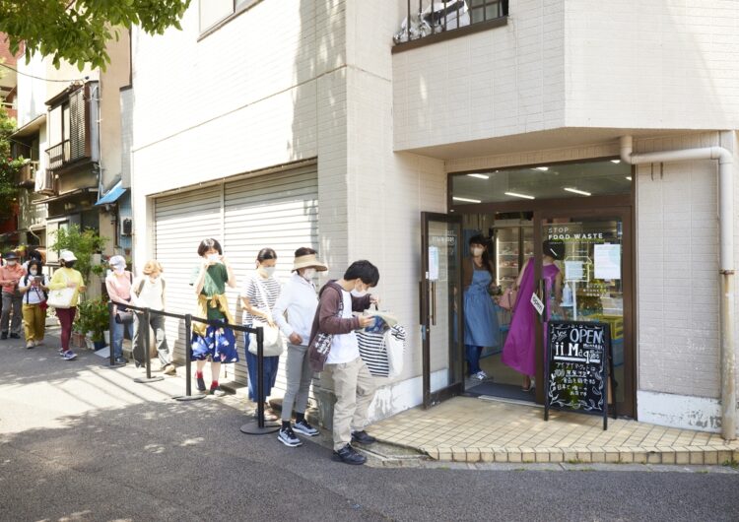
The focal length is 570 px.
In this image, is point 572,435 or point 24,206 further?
point 24,206

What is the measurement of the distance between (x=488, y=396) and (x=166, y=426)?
3.92 meters

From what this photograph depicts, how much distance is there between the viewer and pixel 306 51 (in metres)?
6.82

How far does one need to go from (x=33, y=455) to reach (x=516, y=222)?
8226 millimetres

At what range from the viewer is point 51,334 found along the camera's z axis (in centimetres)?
1295

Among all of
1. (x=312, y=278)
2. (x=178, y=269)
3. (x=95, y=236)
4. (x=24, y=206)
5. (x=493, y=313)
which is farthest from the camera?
(x=24, y=206)

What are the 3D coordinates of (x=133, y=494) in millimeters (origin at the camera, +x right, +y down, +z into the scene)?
(-1858, 1842, 4473)

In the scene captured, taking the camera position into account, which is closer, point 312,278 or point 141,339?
point 312,278

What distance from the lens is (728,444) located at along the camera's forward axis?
17.5ft

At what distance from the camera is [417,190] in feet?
23.2

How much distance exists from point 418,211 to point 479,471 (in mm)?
3234

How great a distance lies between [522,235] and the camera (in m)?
10.6

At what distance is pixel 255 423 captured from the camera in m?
6.28

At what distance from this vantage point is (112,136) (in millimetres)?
14359

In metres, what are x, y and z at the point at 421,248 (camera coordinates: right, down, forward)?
(0.62, -0.15, 6.86)

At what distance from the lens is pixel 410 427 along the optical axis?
6.11 m

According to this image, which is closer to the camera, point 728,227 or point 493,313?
point 728,227

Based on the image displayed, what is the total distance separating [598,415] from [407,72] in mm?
4404

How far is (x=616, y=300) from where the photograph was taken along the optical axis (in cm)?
622

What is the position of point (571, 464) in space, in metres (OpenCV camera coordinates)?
(1.86, 1.87, 5.21)

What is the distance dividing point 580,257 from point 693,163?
147 cm

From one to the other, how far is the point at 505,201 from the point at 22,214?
2013 cm

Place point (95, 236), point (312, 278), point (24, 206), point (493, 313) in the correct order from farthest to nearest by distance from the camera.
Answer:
1. point (24, 206)
2. point (95, 236)
3. point (493, 313)
4. point (312, 278)
